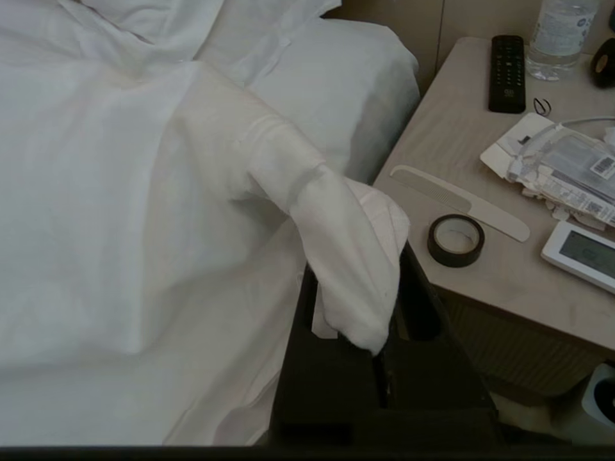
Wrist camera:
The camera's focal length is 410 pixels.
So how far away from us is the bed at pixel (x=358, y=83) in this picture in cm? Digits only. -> 52.0
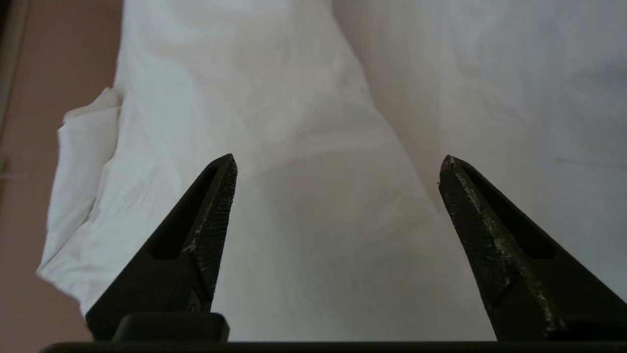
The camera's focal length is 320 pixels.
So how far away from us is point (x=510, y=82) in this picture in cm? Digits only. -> 17.4
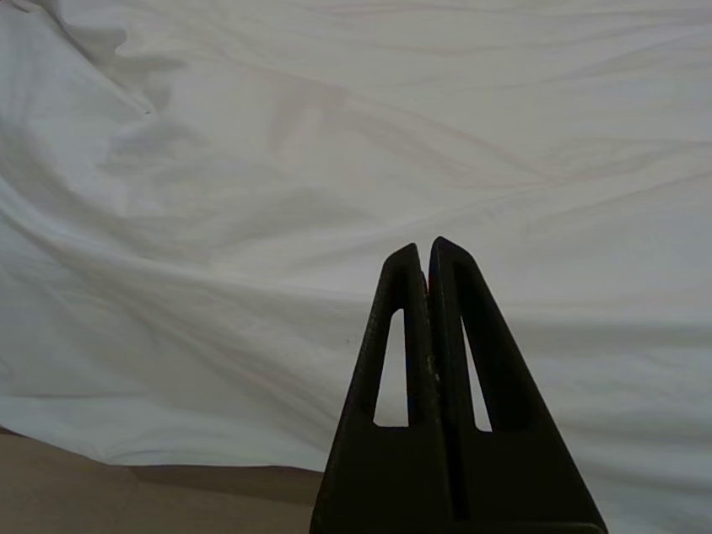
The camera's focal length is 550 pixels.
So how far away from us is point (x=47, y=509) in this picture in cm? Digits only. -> 80.1
